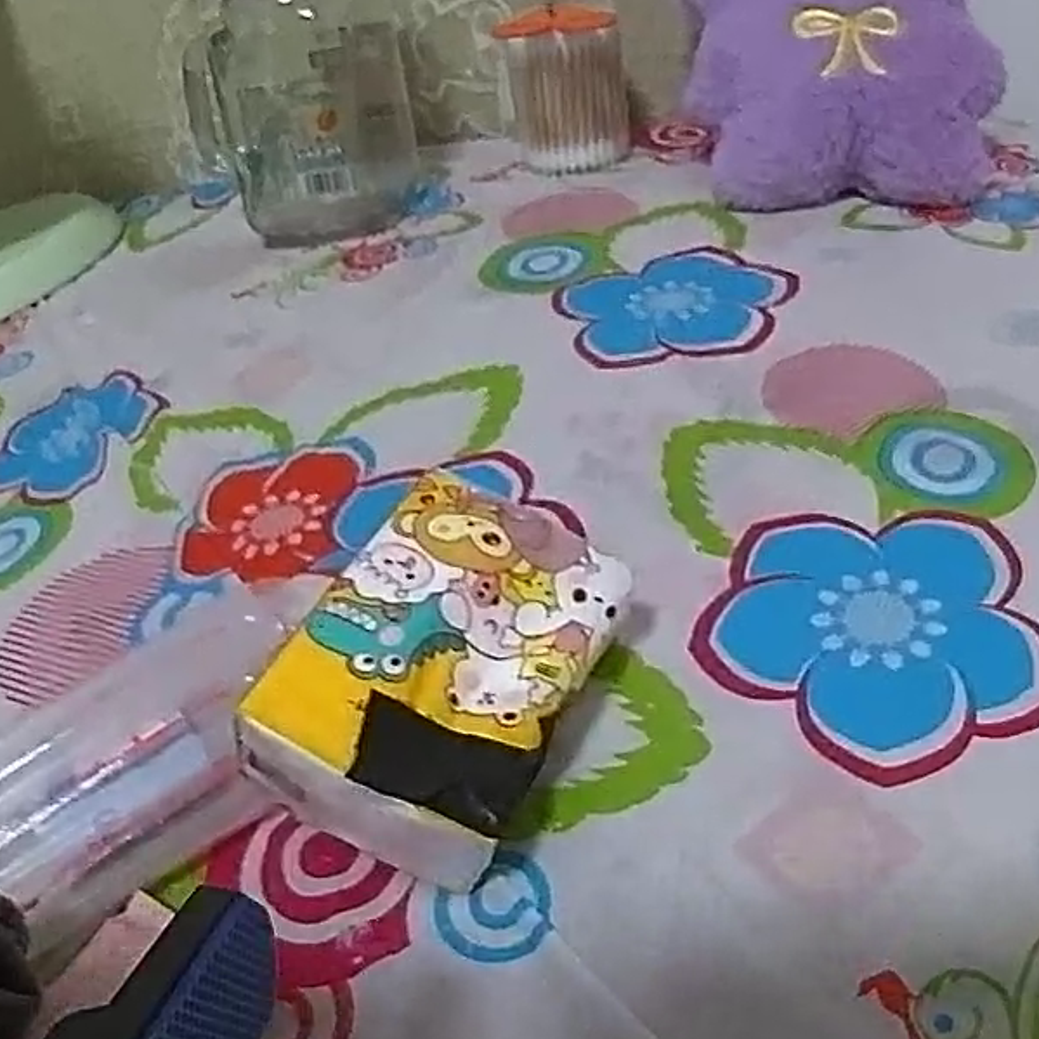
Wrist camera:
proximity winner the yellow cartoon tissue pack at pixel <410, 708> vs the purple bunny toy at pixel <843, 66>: the yellow cartoon tissue pack
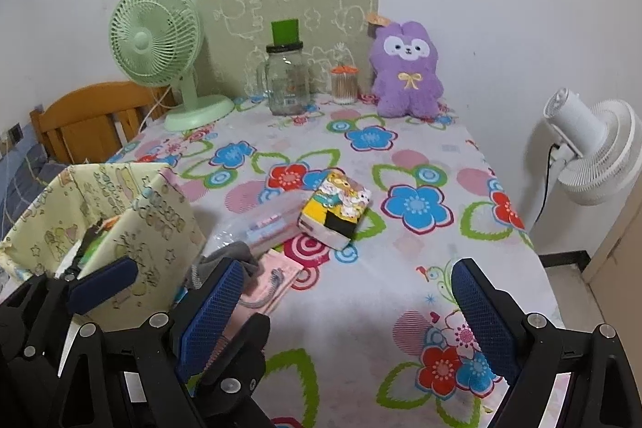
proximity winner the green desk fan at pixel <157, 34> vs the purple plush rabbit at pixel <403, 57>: the green desk fan
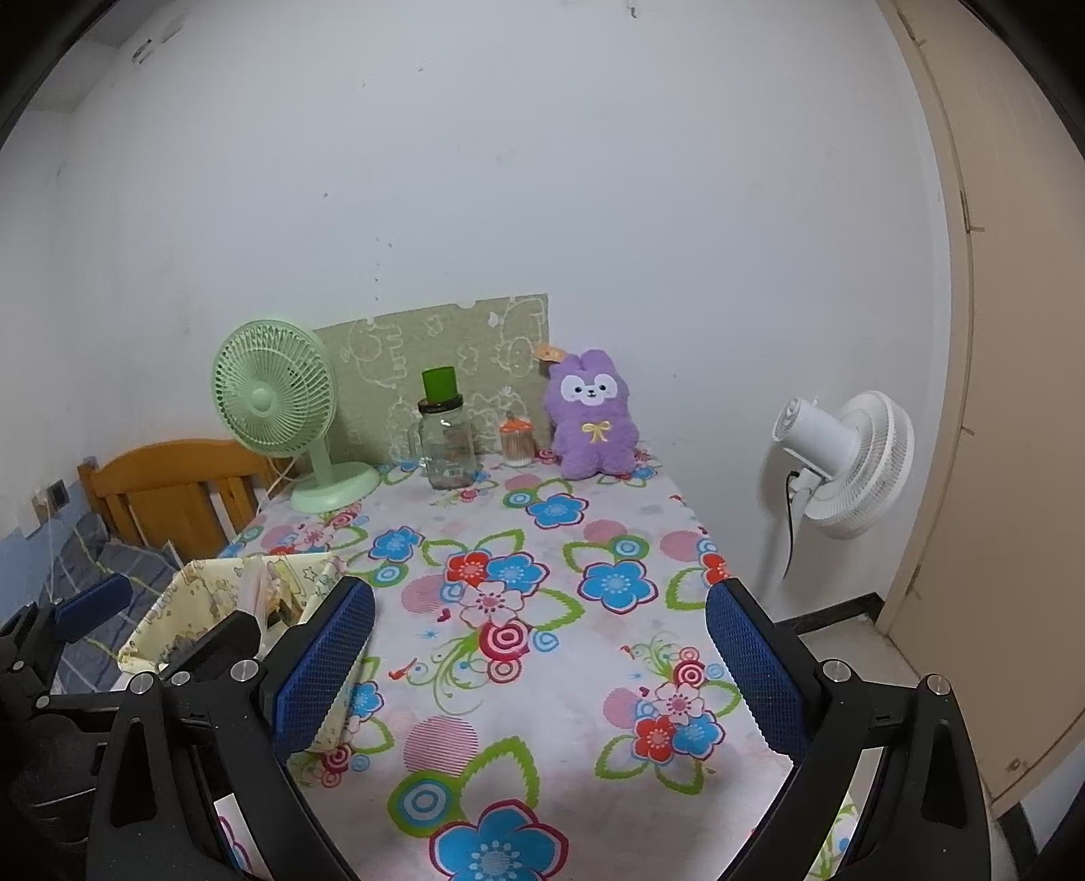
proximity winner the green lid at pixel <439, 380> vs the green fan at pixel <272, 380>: the green fan
